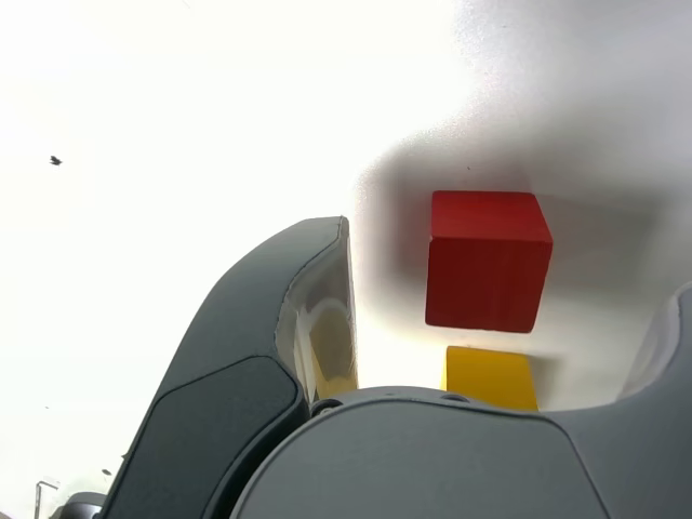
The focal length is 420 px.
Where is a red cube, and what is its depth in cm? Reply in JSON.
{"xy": [491, 242], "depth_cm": 14.1}
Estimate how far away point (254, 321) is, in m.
0.083
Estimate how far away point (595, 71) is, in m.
0.142
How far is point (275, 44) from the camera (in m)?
0.157
